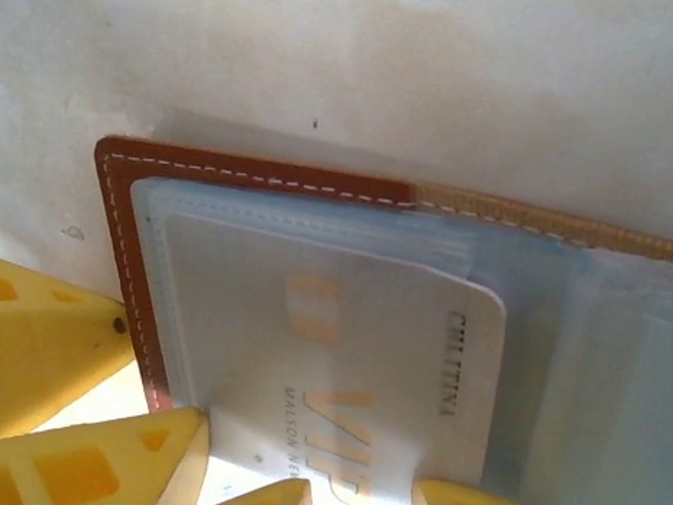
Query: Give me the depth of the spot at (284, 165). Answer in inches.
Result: Close to 3.4 in.
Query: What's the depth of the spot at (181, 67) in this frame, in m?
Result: It's about 0.096 m away.
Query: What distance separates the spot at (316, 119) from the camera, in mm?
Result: Roughly 85 mm.
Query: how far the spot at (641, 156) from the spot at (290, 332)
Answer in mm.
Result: ~54 mm
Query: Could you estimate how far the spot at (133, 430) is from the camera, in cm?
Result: Roughly 9.2 cm from the viewpoint.
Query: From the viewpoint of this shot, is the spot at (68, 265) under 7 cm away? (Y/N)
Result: N
